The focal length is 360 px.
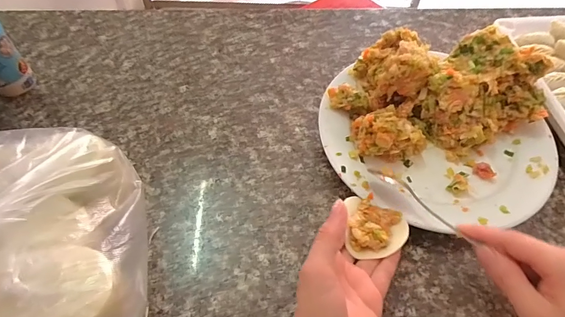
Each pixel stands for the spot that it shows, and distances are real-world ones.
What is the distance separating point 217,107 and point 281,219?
168mm

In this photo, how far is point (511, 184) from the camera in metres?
0.37

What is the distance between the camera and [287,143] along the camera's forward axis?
1.361 feet

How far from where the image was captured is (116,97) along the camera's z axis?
1.469ft

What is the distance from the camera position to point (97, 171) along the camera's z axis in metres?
0.31

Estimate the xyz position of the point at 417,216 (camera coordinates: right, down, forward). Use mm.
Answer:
(128, 55, 339)

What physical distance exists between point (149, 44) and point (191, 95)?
118 mm

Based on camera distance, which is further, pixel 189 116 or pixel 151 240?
pixel 189 116

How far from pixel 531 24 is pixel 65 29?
63.6 cm

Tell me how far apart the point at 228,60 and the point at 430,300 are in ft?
1.23

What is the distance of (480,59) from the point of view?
15.25 inches

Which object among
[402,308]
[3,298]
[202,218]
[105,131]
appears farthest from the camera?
[105,131]

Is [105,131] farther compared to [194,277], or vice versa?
[105,131]

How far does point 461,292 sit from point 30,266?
0.35 metres

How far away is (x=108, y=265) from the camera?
262 millimetres

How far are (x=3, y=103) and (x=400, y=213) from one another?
1.559 ft

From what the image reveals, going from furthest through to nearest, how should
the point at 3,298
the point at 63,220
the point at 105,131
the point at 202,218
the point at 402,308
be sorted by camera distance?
the point at 105,131 → the point at 202,218 → the point at 402,308 → the point at 63,220 → the point at 3,298

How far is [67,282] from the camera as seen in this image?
0.25 m

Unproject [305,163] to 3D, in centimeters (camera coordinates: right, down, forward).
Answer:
(2.5, 0.6, 39.7)

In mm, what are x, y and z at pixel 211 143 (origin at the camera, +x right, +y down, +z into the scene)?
(-81, -17, 412)

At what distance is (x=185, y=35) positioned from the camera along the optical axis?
1.686ft

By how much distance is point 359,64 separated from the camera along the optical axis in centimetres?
43.6

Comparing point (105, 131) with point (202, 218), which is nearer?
point (202, 218)
